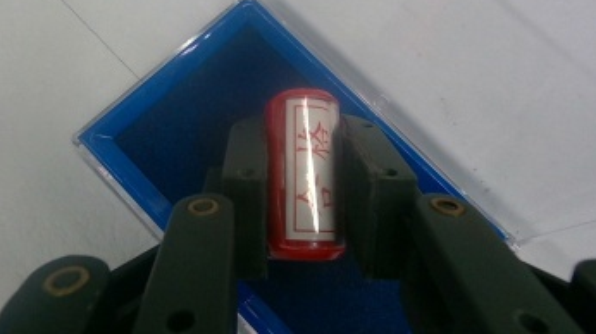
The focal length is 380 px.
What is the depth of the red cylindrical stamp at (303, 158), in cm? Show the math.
Physical span: about 4.0 cm
Endpoints: (302, 89), (306, 258)
Apparent span = sqrt((306 - 302)^2 + (258 - 89)^2) = 169 px
Depth = focal length * physical span / apparent span = 380 * 4.0 / 169 = 9.0 cm
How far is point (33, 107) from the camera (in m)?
0.145
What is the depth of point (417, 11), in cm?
17.0
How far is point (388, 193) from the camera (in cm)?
7.1
